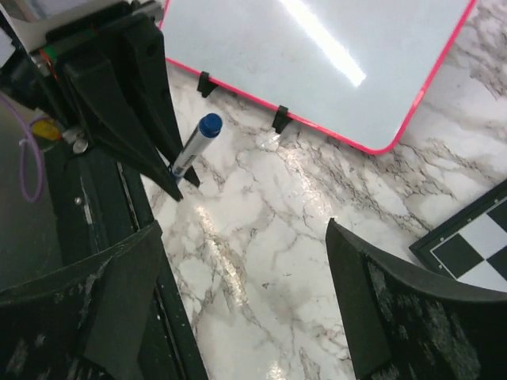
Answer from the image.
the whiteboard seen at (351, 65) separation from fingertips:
308 millimetres
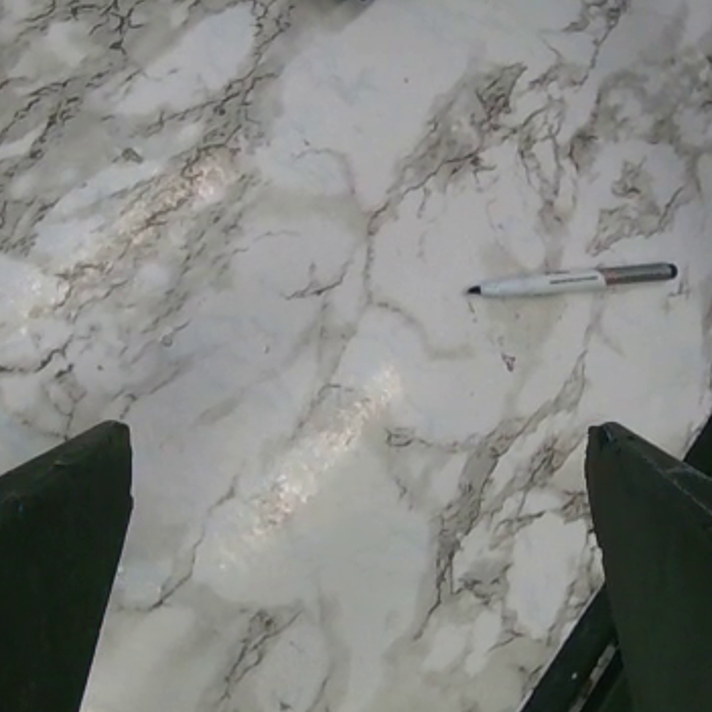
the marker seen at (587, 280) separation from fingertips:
264 millimetres
